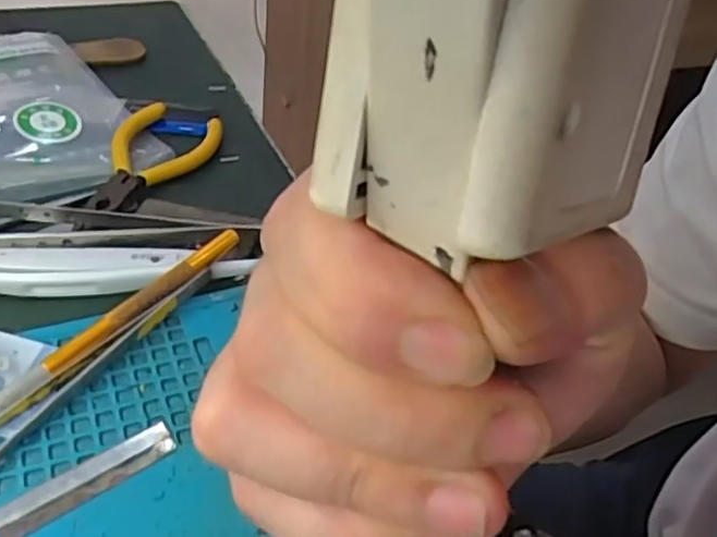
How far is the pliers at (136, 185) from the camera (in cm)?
36.9
